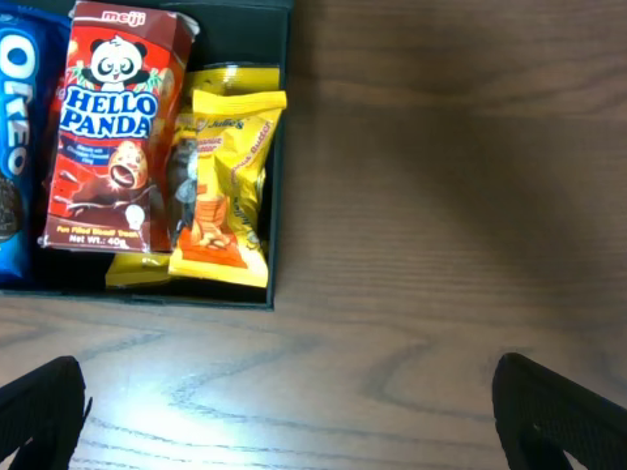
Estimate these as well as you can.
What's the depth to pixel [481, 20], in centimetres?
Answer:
about 35.1cm
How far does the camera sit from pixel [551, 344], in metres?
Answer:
about 0.334m
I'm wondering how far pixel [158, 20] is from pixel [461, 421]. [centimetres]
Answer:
about 33.9cm
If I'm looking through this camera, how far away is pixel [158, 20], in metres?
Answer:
about 0.233m
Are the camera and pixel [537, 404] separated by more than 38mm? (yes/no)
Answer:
yes
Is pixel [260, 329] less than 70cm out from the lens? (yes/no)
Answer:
yes
